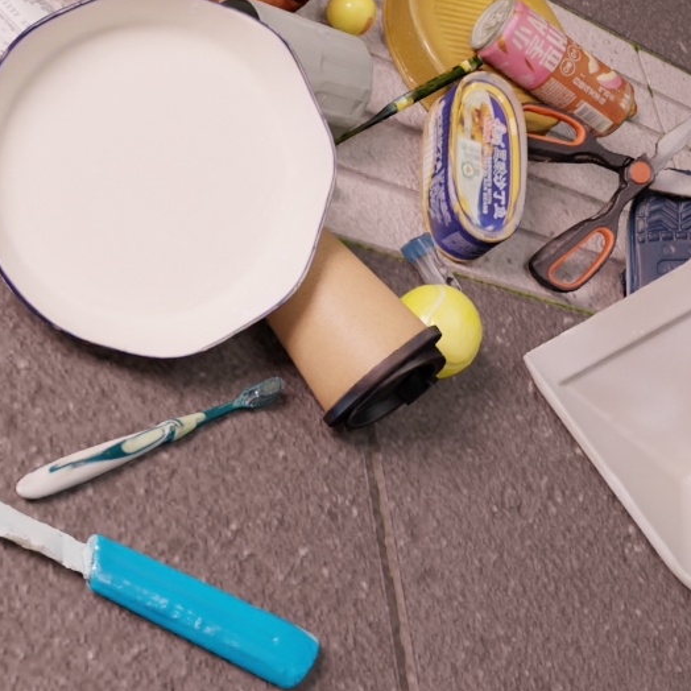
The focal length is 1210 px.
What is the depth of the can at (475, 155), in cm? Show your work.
Edge pixels: (475, 70), (474, 259)
Physical span parallel to the image plane: about 14.9 cm
Span in the image = sqrt((475 - 474)^2 + (259 - 70)^2) = 189 px
Depth = focal length * physical span / span in the image = 1210 * 14.9 / 189 = 95.4 cm
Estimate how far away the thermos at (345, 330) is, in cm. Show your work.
Edge pixels: (293, 293), (412, 402)
Physical span parallel to the image plane: about 10.2 cm
Span in the image = sqrt((412 - 293)^2 + (402 - 293)^2) = 161 px
Depth = focal length * physical span / span in the image = 1210 * 10.2 / 161 = 76.7 cm
